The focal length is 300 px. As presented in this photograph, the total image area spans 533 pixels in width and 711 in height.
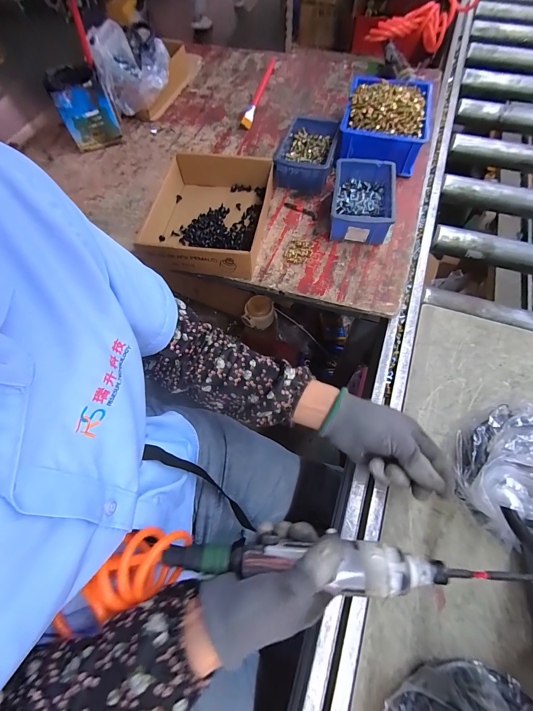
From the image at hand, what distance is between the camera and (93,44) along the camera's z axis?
569 mm

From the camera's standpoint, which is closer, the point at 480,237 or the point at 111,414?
the point at 111,414

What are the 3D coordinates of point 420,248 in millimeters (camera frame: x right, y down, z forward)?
(267, -185, 518)

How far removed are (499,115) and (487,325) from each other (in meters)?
0.651

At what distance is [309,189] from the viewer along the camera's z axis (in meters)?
0.552

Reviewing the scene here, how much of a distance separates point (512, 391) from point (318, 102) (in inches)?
28.69

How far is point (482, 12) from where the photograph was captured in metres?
0.964

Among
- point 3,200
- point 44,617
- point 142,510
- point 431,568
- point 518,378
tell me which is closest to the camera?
point 3,200

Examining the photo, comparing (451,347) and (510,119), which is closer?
(451,347)

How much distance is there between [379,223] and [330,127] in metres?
0.263

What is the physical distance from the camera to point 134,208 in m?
0.549

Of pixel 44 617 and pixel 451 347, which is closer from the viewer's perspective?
pixel 44 617

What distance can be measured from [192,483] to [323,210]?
1.613ft

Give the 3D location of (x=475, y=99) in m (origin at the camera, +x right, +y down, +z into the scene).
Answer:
(0.506, -0.619, 0.725)

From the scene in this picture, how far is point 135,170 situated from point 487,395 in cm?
72.3

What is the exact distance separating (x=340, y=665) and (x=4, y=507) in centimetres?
32.9

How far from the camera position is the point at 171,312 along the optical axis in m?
0.339

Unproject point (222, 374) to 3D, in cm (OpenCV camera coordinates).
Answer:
(-5.5, 2.4, 37.5)

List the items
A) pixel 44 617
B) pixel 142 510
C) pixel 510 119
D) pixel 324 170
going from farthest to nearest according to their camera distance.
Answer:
1. pixel 510 119
2. pixel 324 170
3. pixel 142 510
4. pixel 44 617

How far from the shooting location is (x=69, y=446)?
0.716ft

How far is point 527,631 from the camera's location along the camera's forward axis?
29.5 cm

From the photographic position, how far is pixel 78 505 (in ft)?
0.693

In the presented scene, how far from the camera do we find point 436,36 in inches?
29.08
